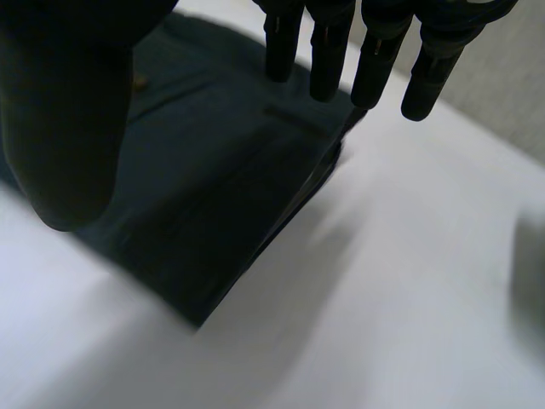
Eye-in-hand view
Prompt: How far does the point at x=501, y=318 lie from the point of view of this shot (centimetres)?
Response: It's about 23.6 cm away.

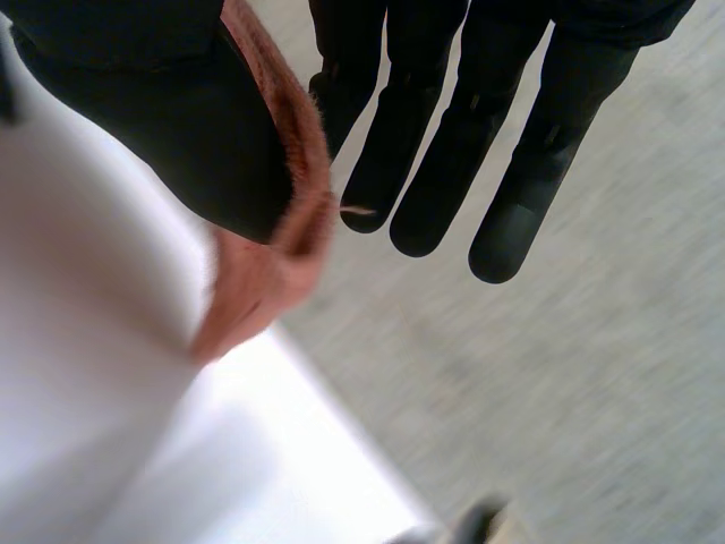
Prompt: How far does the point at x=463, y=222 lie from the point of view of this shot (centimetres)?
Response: It's about 57.3 cm away.

